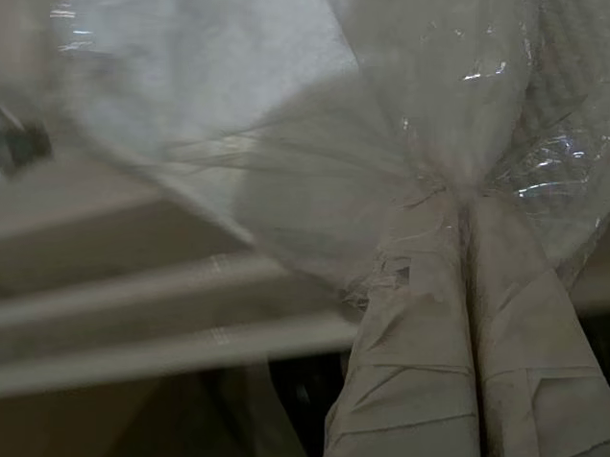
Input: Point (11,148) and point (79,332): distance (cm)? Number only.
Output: 20.6
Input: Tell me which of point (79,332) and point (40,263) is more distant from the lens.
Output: point (40,263)
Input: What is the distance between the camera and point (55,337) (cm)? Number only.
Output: 43.2
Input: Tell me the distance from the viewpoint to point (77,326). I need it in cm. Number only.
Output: 42.3
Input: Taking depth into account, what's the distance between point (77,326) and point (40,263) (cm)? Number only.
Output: 21.5
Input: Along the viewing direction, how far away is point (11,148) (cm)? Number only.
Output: 54.5
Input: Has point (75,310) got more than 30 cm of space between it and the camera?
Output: yes
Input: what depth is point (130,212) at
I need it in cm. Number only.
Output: 57.9
